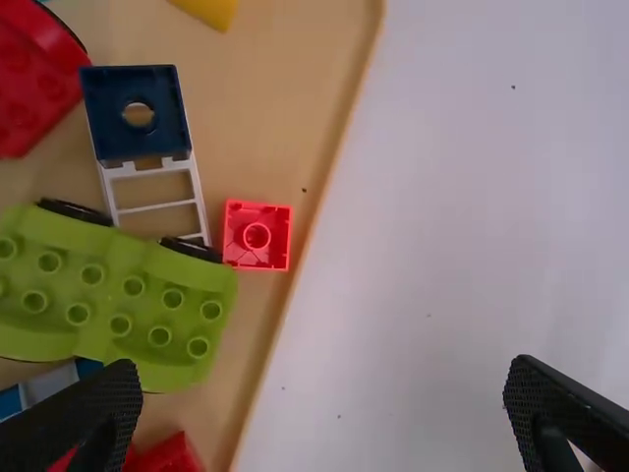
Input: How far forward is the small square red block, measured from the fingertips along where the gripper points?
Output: 98 millimetres ahead.
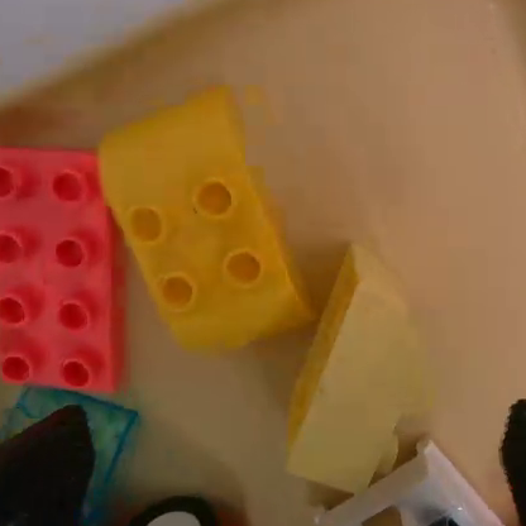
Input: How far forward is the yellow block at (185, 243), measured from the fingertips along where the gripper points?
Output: 33 millimetres ahead.
